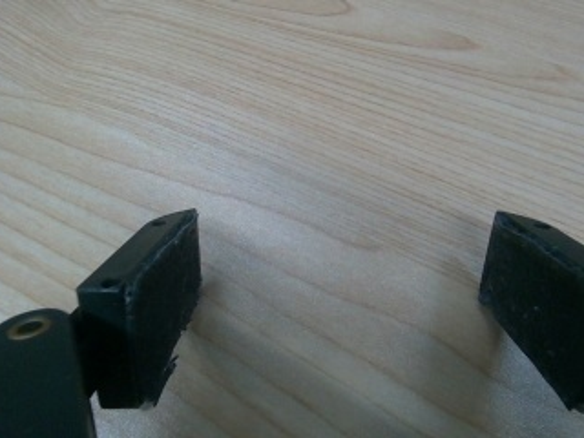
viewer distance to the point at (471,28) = 5.9 inches.
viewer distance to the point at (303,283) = 4.2 inches.
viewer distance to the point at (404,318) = 4.0 inches.
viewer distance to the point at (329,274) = 4.2 inches.
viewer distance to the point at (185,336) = 4.0 inches.
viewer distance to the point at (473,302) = 4.0 inches.
